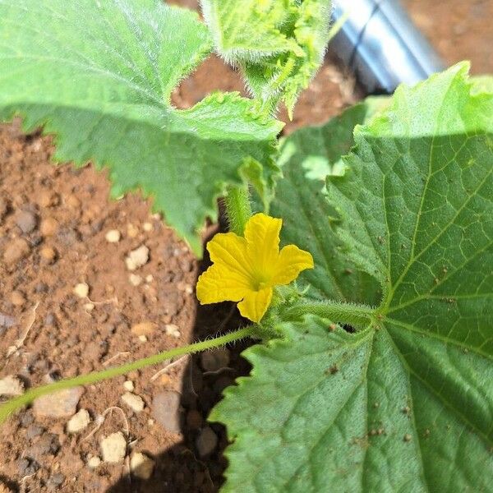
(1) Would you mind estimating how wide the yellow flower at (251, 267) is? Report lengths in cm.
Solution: 3.6
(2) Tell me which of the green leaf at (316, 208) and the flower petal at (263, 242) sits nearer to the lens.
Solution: flower petal
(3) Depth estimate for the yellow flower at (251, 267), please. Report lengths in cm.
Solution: 32.7
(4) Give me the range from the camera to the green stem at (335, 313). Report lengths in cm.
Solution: 33.7
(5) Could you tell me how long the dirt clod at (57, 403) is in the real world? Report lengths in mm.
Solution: 19
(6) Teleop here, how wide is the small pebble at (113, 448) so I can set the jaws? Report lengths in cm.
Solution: 0.9
